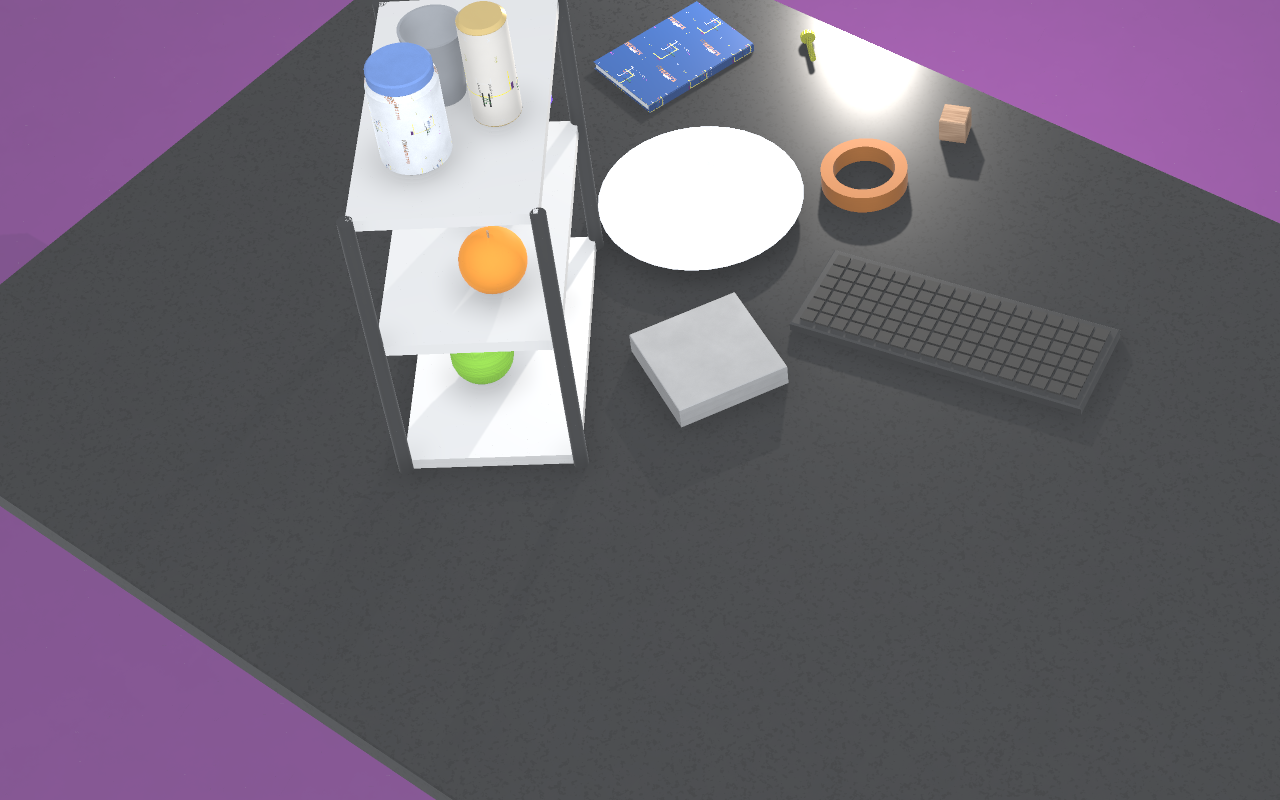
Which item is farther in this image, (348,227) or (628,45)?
(628,45)

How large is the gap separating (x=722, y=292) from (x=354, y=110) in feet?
1.967

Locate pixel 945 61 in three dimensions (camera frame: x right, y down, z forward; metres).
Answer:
(0.499, -0.553, 4.312)

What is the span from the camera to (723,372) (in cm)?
301.7

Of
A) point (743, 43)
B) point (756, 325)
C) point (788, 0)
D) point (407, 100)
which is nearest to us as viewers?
point (407, 100)

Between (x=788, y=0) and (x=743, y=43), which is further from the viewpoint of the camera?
(x=788, y=0)

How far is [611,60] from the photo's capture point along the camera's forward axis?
342.1 cm

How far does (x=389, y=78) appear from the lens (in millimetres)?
2663

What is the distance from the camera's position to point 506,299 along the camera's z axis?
2882mm

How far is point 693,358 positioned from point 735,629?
1.218 feet

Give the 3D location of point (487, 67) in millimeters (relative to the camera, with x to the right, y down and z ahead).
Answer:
(-157, -342, 2719)

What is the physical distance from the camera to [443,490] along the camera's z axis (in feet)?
9.773

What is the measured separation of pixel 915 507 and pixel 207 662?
1.190 meters

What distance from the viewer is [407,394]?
3.082m

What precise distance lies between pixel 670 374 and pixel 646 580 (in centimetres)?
27.6

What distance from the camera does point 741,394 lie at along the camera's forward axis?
9.885 ft

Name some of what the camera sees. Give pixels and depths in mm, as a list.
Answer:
- can [489, 63]: 2715 mm

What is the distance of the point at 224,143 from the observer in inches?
134.06
